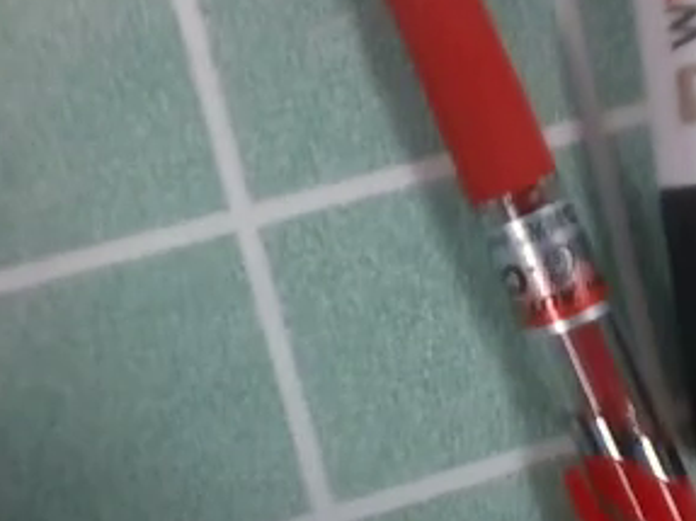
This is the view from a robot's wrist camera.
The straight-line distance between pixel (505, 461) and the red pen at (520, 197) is 1.3in.
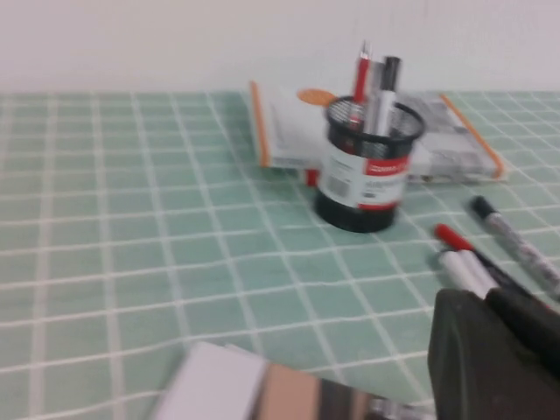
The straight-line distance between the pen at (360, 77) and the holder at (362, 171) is 3.4in.
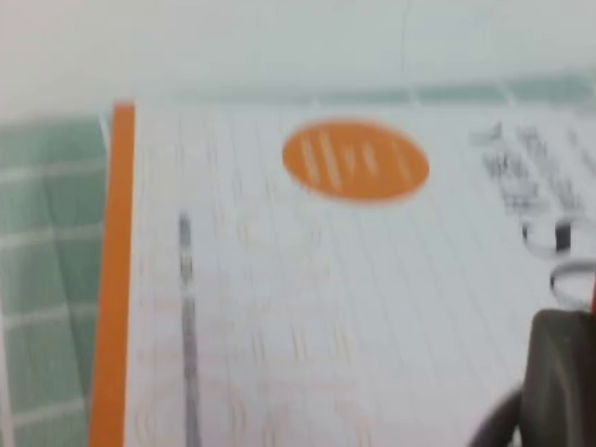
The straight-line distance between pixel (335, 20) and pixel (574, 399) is 12.6in.
